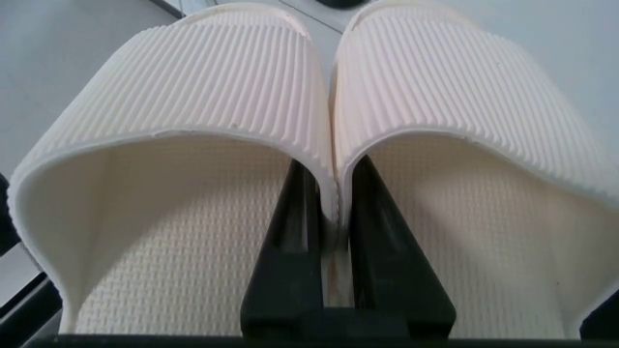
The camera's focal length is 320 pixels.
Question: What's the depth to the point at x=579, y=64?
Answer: about 28 centimeters

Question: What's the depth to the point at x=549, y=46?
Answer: about 29 centimeters

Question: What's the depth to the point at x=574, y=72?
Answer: about 28 centimeters

